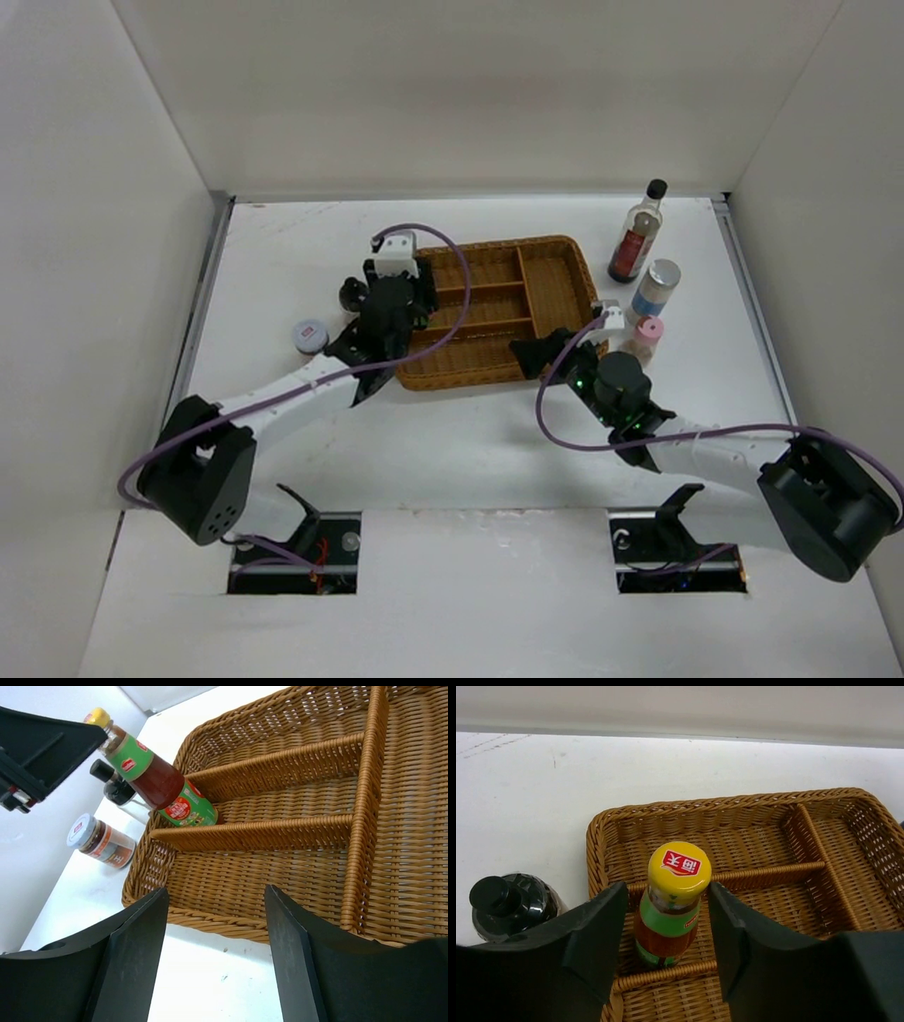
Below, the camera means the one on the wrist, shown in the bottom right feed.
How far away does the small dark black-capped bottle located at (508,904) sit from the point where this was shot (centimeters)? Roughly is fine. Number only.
19
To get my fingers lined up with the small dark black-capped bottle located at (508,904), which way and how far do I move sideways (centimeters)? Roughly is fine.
left: 11
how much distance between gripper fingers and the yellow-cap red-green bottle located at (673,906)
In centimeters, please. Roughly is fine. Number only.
1
